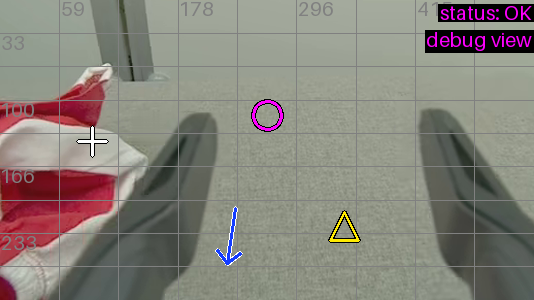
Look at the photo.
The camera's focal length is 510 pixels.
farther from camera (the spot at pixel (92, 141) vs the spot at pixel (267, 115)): the spot at pixel (267, 115)
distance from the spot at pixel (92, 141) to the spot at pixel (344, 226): 15.3 centimetres
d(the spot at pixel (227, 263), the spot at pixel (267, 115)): 16.5 centimetres
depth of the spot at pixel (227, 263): 28.4 centimetres
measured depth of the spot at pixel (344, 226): 30.7 centimetres
